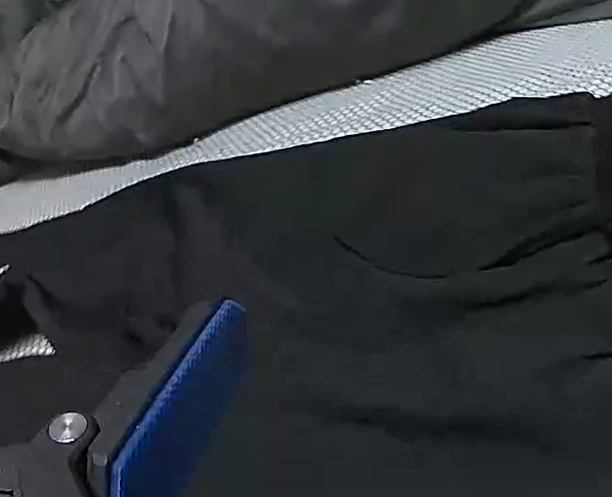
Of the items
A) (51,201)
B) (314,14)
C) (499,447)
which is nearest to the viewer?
(499,447)

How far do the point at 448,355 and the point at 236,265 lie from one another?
0.185 meters

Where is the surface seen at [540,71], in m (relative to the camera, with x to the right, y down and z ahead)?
(0.224, -0.170, 0.514)

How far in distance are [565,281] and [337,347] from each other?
0.116 metres

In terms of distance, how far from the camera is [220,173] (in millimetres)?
532

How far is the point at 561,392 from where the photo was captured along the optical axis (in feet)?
0.699

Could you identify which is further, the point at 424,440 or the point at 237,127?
the point at 237,127

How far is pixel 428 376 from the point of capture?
9.82 inches

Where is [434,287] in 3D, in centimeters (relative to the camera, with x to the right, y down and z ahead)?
(6.5, 2.1, 29.8)

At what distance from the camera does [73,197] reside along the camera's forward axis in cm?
75.6

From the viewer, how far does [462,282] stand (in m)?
0.290

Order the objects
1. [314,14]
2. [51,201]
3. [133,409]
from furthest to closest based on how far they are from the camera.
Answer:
[51,201] > [314,14] > [133,409]

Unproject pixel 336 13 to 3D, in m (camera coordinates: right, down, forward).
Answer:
(0.027, -0.259, 0.619)

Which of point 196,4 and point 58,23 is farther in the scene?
point 58,23

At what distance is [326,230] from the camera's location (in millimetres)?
391

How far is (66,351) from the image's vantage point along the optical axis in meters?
0.376

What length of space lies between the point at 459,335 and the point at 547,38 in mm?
451

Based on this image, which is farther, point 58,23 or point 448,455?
point 58,23

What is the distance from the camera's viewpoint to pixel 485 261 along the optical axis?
297mm

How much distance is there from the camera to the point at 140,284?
0.437 metres

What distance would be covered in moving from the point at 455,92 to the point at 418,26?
0.122 m

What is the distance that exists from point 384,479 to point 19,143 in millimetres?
866

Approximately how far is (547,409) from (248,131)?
54.8cm
